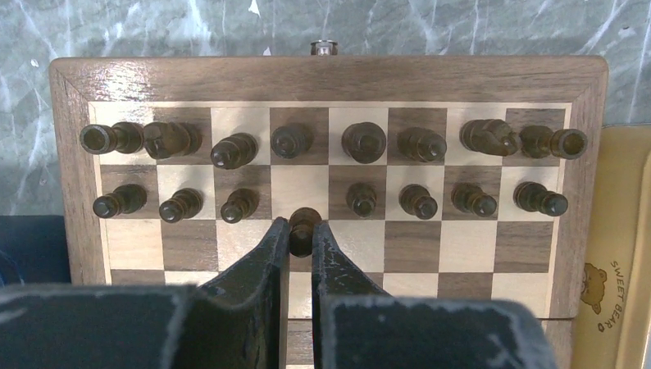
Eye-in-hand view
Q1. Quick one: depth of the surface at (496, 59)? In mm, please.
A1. approximately 180mm

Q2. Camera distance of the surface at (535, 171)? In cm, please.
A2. approximately 18.9cm

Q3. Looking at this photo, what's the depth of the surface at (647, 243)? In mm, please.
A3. approximately 170mm

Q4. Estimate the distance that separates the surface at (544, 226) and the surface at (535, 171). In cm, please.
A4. approximately 3.1cm

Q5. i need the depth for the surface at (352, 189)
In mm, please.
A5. approximately 187mm

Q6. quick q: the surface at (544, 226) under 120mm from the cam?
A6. no

